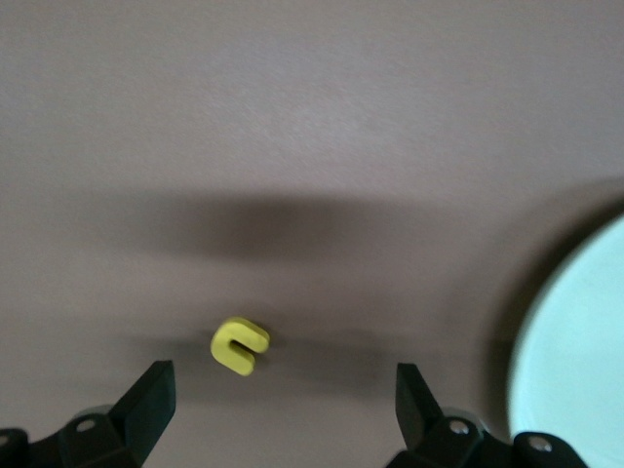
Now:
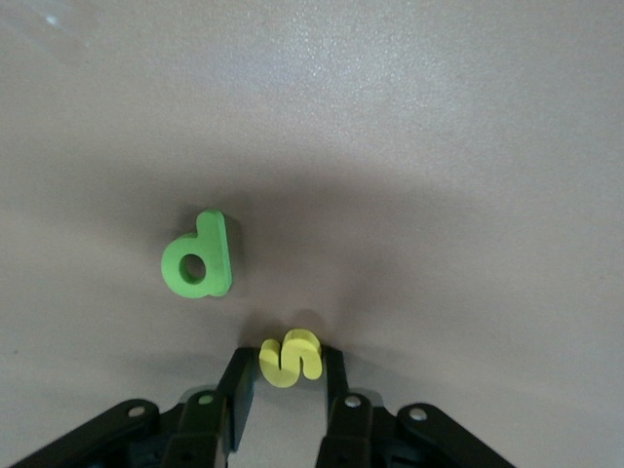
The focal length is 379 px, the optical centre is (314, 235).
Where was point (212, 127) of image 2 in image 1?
[66, 382]
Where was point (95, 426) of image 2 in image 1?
on the gripper
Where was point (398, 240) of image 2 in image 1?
[216, 425]
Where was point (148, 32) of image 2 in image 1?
[6, 335]
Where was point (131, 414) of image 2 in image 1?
on the gripper
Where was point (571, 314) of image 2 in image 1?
[358, 445]
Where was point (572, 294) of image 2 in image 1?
[354, 432]
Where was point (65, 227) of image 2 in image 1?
out of view
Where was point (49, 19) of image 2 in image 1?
out of view
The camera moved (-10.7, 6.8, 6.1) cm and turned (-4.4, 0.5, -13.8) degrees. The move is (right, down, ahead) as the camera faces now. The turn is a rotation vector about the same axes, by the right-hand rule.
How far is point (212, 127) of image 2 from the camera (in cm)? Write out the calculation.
In image 1: (66, 382)
Lens distortion: small
With the camera's turn undone = (66, 382) rotated by (4.4, -0.5, 13.8) degrees = (42, 288)
Parallax in x = 42 - 212 = -170 px
Pixels from centre = 42 - 314 = -272 px
Depth = (focal length * move right - pixels from centre * move ahead) / parallax = (379 * (-10.7) - (-272) * 6.1) / (-170) = (-4055.3 - (-1659.2)) / (-170) = -2396.1 / (-170) = 14.1 cm
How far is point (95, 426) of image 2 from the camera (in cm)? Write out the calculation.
In image 1: it moves with the camera, so can't triangulate
Depth: about 10.1 cm
